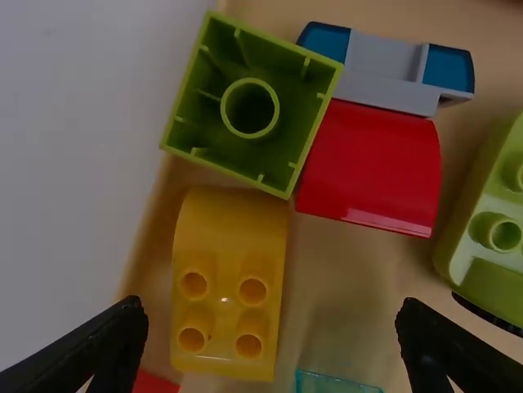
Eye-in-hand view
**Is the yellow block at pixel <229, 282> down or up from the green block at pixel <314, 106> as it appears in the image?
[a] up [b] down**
[b] down

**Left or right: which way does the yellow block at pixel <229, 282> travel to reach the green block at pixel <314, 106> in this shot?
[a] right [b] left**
[a] right

